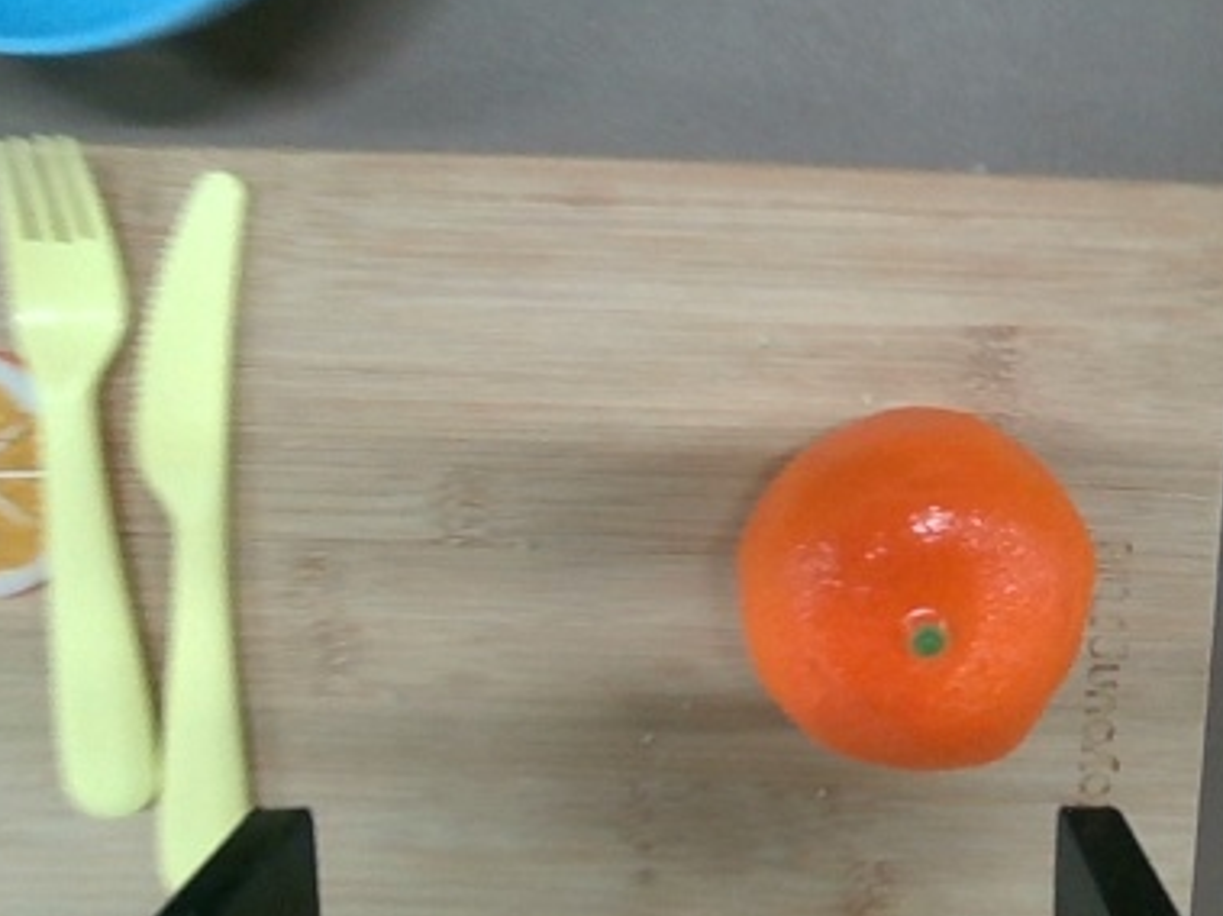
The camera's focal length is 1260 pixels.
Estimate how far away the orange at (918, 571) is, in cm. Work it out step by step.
Physical span ≈ 7.2 cm
Opposite edges: (918, 408), (918, 766)
Apparent span = 766 - 408 = 358 px
Distance from the camera = focal length * physical span / apparent span = 1260 * 7.2 / 358 = 25.3 cm
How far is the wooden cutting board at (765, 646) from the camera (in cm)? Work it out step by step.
Physical span ≈ 23.0 cm
Opposite edges: (240, 632), (1208, 659)
Apparent span = sqrt((1208 - 240)^2 + (659 - 632)^2) = 968 px
Distance from the camera = focal length * physical span / apparent span = 1260 * 23.0 / 968 = 29.9 cm
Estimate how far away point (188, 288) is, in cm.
28.6
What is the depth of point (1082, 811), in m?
0.145
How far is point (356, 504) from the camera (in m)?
0.291
